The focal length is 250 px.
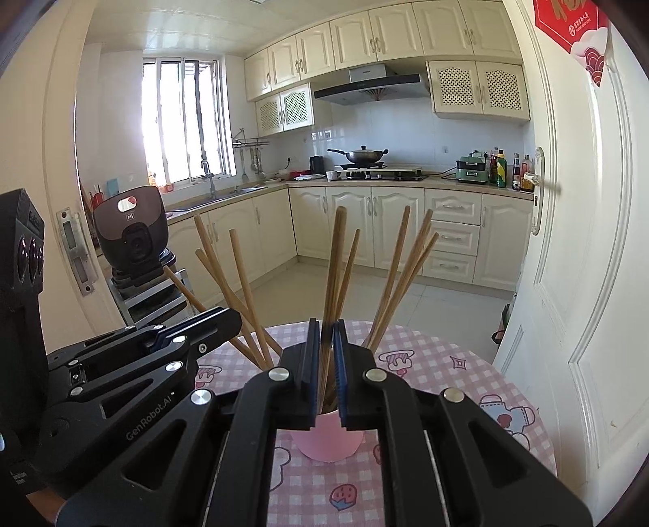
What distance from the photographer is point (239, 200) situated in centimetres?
175.3

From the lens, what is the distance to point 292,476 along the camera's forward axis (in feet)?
0.620

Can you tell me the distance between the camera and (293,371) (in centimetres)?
8.2

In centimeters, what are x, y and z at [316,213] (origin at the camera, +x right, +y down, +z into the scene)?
(-5.3, -43.1, 211.9)

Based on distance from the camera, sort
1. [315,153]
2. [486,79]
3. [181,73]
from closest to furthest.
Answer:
1. [486,79]
2. [181,73]
3. [315,153]

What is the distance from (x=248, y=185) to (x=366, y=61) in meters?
1.647

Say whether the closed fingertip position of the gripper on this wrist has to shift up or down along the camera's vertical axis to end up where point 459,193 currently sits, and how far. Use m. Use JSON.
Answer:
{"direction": "up", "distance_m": 0.497}

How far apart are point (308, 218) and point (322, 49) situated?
5.142 ft

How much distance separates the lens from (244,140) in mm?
2292

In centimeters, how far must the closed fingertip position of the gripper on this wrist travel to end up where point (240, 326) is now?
5.8

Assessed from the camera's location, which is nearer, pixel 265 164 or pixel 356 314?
pixel 356 314

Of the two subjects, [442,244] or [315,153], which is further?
[315,153]

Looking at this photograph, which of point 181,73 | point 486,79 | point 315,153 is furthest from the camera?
point 315,153

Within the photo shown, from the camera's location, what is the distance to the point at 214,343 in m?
0.124

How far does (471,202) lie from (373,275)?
98.2 centimetres

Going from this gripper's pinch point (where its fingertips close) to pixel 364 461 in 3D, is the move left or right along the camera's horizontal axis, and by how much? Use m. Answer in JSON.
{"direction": "right", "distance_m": 0.042}

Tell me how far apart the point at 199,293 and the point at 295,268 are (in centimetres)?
98.3

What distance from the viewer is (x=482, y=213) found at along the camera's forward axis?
4.504 feet

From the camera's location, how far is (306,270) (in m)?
2.288

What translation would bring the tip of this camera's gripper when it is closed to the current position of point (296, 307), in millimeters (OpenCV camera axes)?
(-191, 275, 1616)

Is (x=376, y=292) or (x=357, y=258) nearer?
(x=376, y=292)

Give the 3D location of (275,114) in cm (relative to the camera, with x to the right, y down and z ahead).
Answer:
(-49.4, -154.2, 221.6)

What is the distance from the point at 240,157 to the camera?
2.308 m

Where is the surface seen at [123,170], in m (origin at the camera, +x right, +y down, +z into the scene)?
(-1.496, -0.702, 1.328)

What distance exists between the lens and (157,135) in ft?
5.220

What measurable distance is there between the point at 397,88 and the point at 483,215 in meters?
1.130

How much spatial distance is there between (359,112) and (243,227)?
4.928 ft
